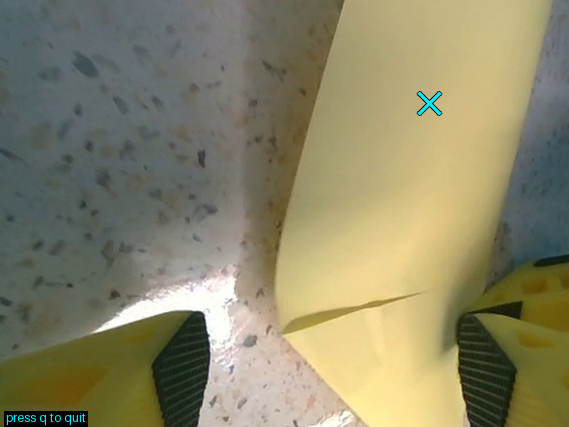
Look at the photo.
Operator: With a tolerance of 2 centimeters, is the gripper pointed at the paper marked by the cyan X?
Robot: No
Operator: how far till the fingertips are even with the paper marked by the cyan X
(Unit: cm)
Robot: 6.0 centimeters
